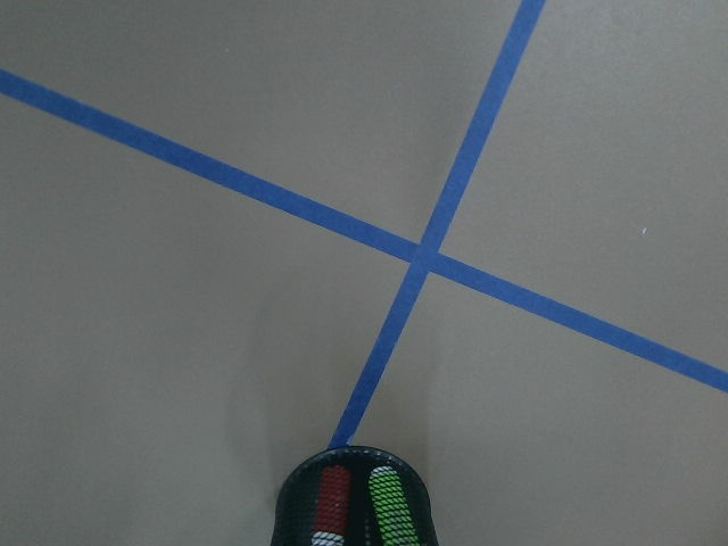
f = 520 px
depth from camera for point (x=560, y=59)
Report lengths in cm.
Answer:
23.8 centimetres
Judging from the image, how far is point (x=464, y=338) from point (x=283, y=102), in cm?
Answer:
14.2 centimetres
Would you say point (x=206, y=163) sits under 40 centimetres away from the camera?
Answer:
Yes
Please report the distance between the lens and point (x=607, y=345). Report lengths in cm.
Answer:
26.6 centimetres
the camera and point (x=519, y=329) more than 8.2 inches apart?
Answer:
Yes
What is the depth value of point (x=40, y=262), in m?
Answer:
0.249 metres
